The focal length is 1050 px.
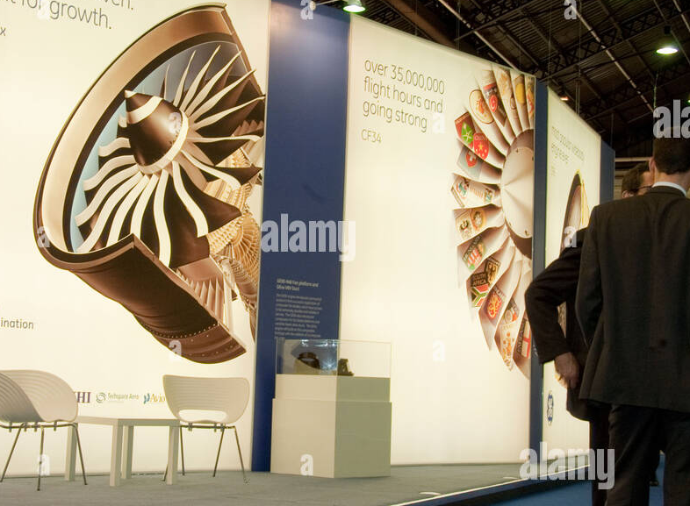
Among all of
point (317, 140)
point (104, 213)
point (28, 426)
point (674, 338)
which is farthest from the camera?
point (317, 140)

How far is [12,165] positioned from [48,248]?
0.63m

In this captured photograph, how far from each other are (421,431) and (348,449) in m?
1.88

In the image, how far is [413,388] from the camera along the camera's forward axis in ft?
31.8

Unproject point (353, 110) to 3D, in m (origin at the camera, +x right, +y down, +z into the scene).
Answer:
(0.07, -1.27, 9.40)

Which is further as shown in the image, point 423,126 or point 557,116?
point 557,116

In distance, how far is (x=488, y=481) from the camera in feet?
26.4

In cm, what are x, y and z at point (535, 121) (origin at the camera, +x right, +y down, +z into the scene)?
(207, -143, 1150)

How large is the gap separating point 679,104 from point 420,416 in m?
15.6

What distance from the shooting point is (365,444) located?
8101mm

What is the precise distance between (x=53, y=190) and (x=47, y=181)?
0.07m

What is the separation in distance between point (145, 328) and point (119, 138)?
1437 millimetres

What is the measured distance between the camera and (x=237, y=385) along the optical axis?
7600 mm

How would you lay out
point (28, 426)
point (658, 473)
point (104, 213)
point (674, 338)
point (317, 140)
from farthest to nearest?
point (658, 473) → point (317, 140) → point (104, 213) → point (28, 426) → point (674, 338)

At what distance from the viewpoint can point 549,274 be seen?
3199 millimetres

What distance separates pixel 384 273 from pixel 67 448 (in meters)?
3.45

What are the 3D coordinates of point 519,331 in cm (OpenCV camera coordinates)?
(186, 85, 1125)

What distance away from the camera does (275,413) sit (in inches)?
330

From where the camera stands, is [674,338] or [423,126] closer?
[674,338]

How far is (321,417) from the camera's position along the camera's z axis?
8024 mm

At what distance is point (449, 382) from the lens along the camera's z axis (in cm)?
1009

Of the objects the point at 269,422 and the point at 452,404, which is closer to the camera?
the point at 269,422

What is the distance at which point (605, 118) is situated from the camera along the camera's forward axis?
2244 cm
